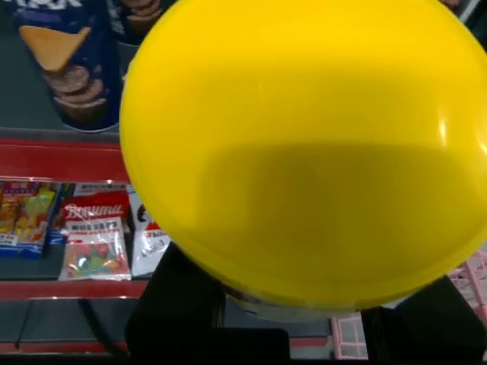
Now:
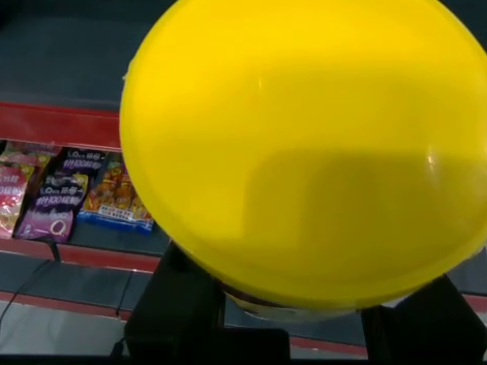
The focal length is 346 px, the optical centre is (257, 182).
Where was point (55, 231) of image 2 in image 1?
out of view
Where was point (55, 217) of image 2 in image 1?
out of view
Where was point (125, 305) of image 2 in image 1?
[27, 336]
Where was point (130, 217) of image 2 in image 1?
[15, 241]
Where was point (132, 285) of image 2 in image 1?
[33, 315]
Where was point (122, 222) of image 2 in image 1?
[5, 248]
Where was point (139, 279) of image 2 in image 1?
[38, 308]
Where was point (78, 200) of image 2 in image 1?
out of view
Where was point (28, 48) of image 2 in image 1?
out of view
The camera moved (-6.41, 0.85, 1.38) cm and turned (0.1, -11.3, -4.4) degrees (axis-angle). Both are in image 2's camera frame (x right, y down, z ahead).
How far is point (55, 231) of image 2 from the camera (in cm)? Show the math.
Same point in image 1: out of view, so can't triangulate
Depth by eye: about 71.0 cm
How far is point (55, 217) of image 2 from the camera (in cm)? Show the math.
Same point in image 1: out of view, so can't triangulate
Depth by eye: about 72.2 cm
